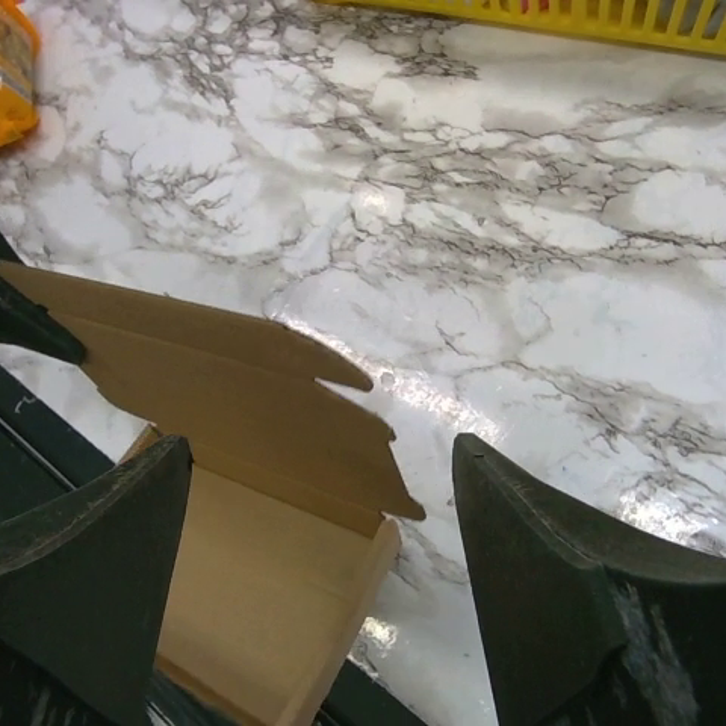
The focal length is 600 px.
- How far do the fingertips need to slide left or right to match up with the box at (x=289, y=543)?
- 0.016 m left.
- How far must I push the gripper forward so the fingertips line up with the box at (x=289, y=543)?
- 0.023 m.
